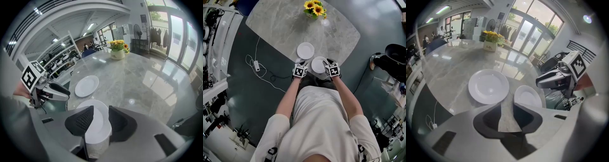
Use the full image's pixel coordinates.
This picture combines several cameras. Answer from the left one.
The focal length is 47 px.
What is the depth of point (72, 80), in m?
0.370
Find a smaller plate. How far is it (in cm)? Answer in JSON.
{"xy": [95, 123], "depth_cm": 12.5}
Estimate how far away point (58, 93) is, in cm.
13.1
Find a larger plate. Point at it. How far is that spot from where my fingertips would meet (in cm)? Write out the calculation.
Where the fingertips would meet: at (99, 104), depth: about 10.7 cm
Larger plate: at (87, 85), depth: about 27.0 cm
Forward = object depth - fingertip depth = 27.0 - 10.7 = 16.3 cm
Right of the fingertips: about -8.2 cm
Down from the fingertips: about -3.4 cm
Distance = sqrt(forward^2 + right^2 + down^2) = sqrt(16.3^2 + (-8.2)^2 + (-3.4)^2) = 18.6 cm
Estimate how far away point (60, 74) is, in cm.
185.8
